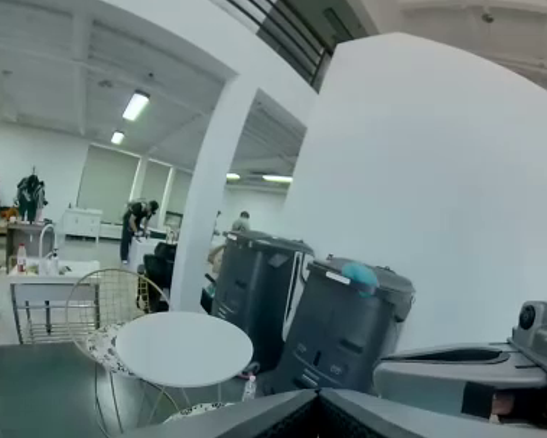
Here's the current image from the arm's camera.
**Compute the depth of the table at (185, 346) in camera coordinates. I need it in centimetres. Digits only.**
68.7

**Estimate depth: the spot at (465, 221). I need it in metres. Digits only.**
1.140

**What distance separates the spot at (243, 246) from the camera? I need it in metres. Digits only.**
1.633

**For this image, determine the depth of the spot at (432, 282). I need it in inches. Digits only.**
47.7

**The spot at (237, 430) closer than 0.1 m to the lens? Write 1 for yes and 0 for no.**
1

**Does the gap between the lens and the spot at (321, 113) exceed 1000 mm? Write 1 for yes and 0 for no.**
1

